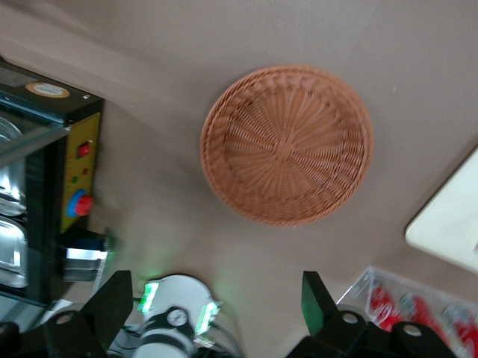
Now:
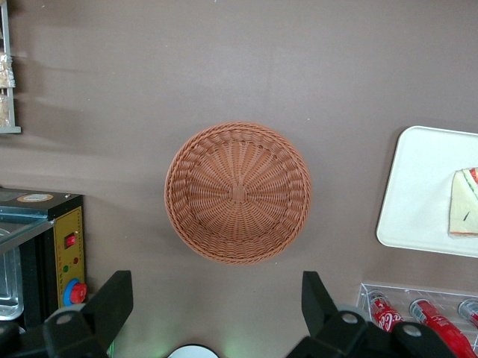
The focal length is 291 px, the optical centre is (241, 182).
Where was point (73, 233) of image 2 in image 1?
[87, 143]
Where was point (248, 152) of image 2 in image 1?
[311, 106]
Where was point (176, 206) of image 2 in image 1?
[212, 144]
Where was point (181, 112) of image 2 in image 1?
[248, 32]
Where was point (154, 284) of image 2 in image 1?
[163, 213]
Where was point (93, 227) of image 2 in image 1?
[109, 139]
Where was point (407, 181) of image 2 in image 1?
[465, 188]
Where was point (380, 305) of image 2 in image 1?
[381, 293]
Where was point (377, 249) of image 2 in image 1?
[398, 242]
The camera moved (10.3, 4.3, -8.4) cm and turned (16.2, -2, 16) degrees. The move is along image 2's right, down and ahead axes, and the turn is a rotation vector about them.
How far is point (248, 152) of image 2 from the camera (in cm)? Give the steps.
Same point in image 1: (311, 106)
Lens distortion: small
Corrected for the turn = (311, 106) rotated by (-16.2, 2, -16) degrees = (307, 172)
Disparity in x = 307 - 248 = 59 px
Pixels from centre = 307 - 241 = 66 px
Depth = (focal length * move right - pixels from centre * move ahead) / disparity = (291 * 10.3 - 66 * (-8.4)) / 59 = (2997.3 - (-554.4)) / 59 = 3551.7 / 59 = 60.2 cm
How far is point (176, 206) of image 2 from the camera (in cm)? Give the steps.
Same point in image 1: (212, 144)
Lens distortion: small
Corrected for the turn = (212, 144) rotated by (-16.2, 2, -16) degrees = (224, 234)
Disparity in x = 224 - 176 = 48 px
Pixels from centre = 224 - 241 = -17 px
Depth = (focal length * move right - pixels from centre * move ahead) / disparity = (291 * 10.3 - (-17) * (-8.4)) / 48 = (2997.3 - 142.8) / 48 = 2854.5 / 48 = 59.5 cm
